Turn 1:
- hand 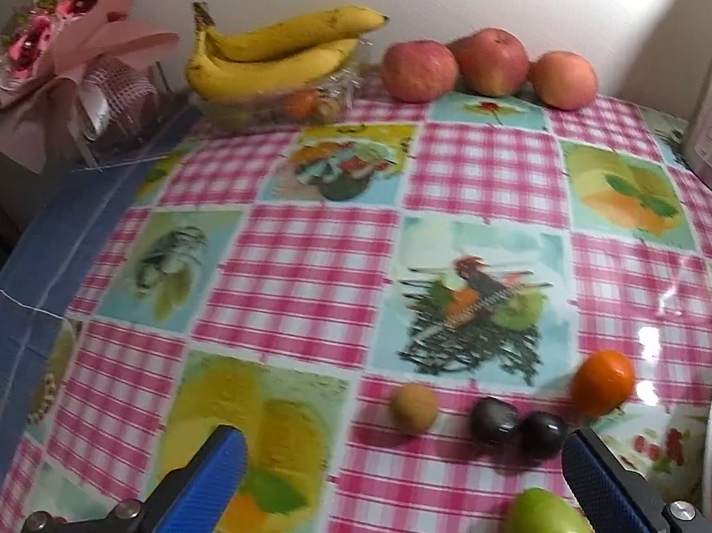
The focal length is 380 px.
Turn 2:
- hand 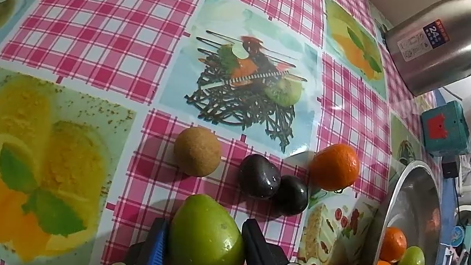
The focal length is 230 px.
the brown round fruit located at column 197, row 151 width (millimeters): 25
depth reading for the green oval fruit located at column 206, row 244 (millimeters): 98
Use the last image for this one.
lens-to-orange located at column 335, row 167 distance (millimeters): 135
